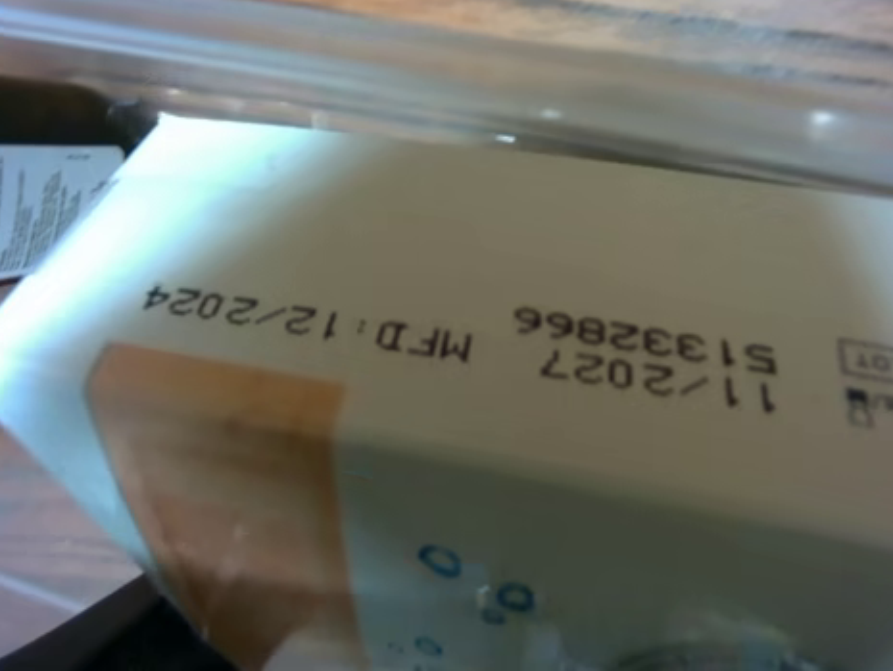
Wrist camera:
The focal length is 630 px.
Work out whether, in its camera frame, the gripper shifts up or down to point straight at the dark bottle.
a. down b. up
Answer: b
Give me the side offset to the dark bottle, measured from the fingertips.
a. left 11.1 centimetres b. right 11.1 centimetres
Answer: a
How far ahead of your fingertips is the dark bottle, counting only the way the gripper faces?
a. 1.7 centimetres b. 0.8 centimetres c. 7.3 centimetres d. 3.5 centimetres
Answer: c
